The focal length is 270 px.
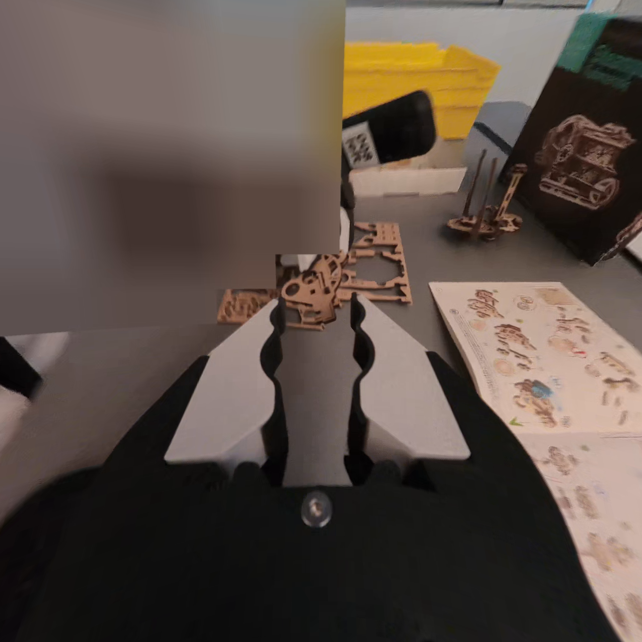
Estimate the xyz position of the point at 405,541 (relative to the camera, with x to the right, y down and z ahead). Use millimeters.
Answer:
(14, 38, 46)

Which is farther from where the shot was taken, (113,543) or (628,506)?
(628,506)

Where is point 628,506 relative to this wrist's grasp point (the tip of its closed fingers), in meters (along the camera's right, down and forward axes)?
(0.192, 0.128, 0.014)

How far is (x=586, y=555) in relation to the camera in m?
0.15

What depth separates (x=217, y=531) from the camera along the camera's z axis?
0.05m

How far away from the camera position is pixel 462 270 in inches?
11.62

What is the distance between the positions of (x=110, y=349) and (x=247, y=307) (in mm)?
117

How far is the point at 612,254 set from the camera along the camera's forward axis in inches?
11.76

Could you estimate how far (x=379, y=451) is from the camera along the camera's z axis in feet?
0.23

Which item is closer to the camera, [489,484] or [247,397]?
[489,484]

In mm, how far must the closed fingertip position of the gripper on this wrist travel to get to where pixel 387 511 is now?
115

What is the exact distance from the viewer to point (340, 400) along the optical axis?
20.6 centimetres

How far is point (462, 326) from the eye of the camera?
238 mm

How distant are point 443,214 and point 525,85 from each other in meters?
3.29

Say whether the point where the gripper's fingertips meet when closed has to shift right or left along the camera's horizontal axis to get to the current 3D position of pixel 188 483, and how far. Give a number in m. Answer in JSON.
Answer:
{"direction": "left", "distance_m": 0.027}

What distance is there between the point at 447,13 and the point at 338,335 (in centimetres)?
310.3

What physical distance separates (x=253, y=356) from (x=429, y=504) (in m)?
0.06

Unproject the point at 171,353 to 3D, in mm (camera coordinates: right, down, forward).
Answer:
(-125, 27, 226)

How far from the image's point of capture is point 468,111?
46.5 centimetres

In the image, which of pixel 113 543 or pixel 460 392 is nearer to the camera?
pixel 113 543

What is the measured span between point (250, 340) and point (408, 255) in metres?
0.26

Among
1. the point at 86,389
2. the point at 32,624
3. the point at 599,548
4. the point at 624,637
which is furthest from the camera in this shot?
the point at 86,389

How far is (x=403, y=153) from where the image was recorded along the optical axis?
0.24 meters

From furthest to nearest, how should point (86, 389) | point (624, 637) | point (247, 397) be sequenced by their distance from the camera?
point (86, 389) > point (624, 637) > point (247, 397)

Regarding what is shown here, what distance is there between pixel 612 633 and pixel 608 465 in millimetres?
210

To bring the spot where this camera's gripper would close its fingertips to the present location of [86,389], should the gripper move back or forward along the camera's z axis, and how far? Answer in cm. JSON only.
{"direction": "forward", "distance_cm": 5.3}

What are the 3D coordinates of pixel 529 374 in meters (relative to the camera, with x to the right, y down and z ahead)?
(0.158, 0.041, 0.205)
